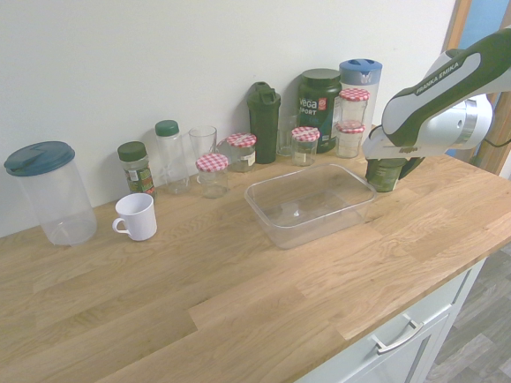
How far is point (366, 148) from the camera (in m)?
0.778
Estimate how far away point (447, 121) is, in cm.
57.7
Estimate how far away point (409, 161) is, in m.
0.852
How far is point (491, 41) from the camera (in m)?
0.433
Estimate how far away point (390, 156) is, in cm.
79.6
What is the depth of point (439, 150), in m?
0.796
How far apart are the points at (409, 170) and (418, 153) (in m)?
0.071
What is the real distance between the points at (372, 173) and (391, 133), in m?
0.256
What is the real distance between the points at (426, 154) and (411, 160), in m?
0.043
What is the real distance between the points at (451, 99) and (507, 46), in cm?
8.8
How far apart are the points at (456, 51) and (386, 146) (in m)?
0.217
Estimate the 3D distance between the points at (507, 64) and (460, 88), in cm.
5.9
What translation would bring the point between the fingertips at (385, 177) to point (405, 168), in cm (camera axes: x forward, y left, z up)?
-2.3, -4.1, 2.0
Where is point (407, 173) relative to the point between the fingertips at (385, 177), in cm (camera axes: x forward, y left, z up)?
-2.5, -4.5, 0.9
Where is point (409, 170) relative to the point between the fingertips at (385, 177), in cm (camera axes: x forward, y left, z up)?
-3.4, -4.5, 1.4
